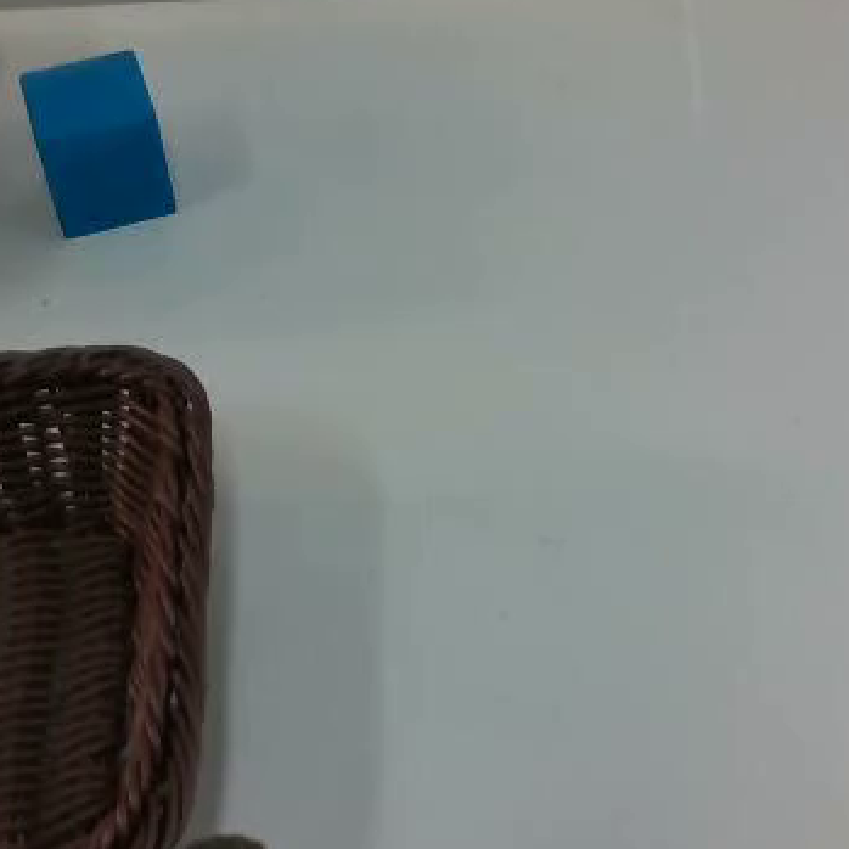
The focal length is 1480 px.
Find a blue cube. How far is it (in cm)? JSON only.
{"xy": [91, 110], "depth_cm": 59.0}
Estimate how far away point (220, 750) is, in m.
0.46
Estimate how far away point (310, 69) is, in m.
0.68
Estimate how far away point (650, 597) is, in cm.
47.5
